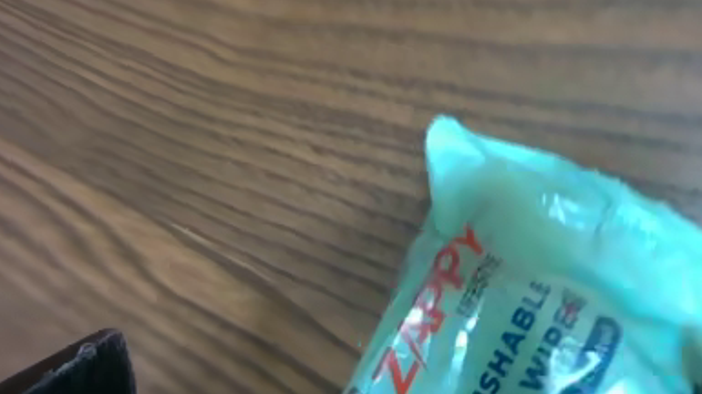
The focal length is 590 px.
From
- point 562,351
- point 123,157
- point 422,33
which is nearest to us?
point 562,351

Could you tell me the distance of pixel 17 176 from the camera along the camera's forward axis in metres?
0.19

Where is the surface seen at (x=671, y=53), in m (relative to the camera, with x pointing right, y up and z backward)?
(0.074, 0.033, -0.127)

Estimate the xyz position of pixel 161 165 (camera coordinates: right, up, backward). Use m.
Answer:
(-0.052, 0.009, -0.169)

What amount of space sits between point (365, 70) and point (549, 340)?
8.4cm

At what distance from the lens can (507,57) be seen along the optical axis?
0.461ft

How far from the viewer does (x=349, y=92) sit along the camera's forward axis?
6.05 inches

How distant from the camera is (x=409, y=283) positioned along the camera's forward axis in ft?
0.38

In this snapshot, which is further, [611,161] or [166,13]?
[166,13]

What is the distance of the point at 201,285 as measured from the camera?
0.518ft

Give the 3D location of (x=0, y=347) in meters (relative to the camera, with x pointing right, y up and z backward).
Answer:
(-0.095, -0.041, -0.176)

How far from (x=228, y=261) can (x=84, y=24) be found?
3.70 inches

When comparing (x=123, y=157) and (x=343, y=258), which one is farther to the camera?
(x=123, y=157)

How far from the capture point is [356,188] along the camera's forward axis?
0.15m

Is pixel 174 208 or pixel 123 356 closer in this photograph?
pixel 123 356

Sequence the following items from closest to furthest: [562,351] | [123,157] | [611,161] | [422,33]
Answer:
[562,351]
[611,161]
[422,33]
[123,157]

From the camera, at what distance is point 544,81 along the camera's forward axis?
0.447 ft

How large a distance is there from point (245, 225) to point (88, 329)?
0.05m

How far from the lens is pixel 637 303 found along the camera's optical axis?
0.328 ft

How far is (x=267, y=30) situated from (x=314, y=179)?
0.05m

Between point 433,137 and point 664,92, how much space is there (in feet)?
0.18

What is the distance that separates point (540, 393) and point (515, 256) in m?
0.02

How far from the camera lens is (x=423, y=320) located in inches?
4.27
